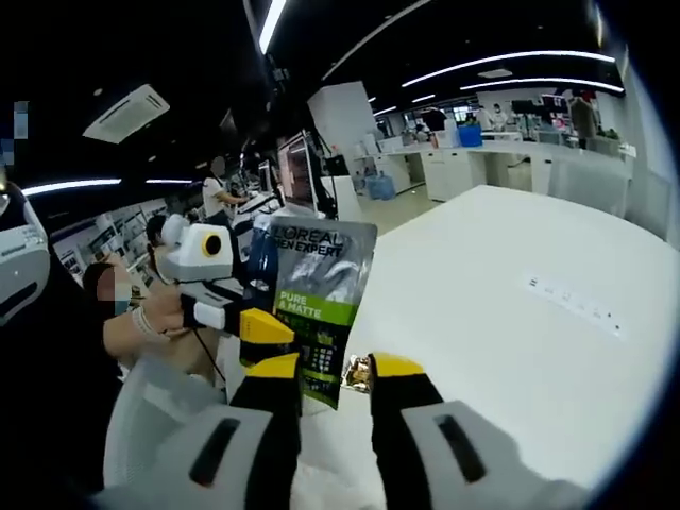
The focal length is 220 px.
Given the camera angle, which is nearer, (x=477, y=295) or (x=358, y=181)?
(x=477, y=295)

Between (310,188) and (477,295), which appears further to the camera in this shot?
(310,188)

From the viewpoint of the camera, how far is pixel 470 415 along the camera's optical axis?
1.94 inches

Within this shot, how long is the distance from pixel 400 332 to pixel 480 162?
269.2 cm

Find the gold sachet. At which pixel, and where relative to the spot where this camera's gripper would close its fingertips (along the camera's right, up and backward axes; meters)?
(358,371), offset (0.022, -0.124, -0.182)

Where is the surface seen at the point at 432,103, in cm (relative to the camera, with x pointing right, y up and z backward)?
(227.6, 359.1, -406.5)

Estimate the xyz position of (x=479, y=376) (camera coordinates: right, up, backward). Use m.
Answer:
(0.193, -0.165, -0.224)

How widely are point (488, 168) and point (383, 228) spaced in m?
1.62

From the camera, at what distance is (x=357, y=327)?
39.6cm

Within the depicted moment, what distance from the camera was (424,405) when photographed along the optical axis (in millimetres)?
62

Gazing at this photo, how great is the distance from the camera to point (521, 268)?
1.165ft

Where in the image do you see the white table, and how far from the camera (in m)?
[509,340], 0.245 m

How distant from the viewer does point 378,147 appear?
3440 mm

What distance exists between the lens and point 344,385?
29.3 cm

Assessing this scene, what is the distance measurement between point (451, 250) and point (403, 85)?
5455 millimetres

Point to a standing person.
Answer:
[217,181]

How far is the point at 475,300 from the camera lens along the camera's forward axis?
346 millimetres

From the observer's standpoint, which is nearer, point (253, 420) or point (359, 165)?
point (253, 420)

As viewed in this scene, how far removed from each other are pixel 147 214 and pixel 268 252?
18.284 ft

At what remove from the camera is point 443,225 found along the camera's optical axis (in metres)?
0.64
